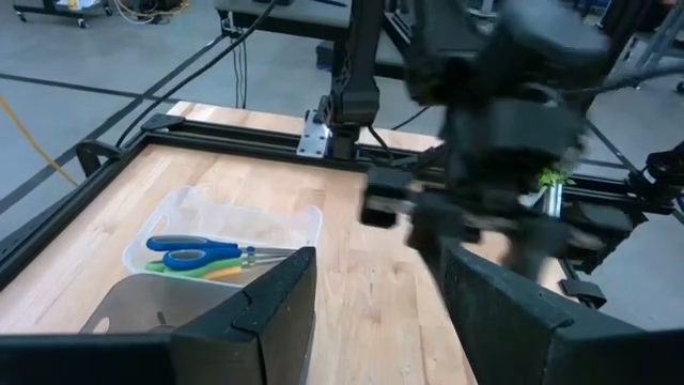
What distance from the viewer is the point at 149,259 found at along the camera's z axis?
0.410 meters

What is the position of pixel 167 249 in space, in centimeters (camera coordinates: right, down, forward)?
(-20.1, 6.0, 38.9)

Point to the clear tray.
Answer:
[280, 220]

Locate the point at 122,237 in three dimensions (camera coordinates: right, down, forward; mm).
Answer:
(-303, 56, 468)

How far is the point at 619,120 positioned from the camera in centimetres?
311.7

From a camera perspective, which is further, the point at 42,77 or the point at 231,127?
the point at 42,77

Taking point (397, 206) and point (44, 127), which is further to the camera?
point (44, 127)

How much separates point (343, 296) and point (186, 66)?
3.203 meters

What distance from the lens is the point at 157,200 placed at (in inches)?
20.90

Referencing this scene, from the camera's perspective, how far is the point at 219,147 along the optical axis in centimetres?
64.4

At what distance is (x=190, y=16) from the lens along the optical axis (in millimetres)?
4112

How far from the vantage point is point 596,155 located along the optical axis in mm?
2583

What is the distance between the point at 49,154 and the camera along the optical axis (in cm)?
191.9

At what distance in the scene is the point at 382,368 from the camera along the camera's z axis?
37.5 cm

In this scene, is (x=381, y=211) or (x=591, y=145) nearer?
(x=381, y=211)

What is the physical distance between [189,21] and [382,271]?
445.7cm

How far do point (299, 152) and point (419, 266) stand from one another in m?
0.304

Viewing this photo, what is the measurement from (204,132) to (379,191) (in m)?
0.540
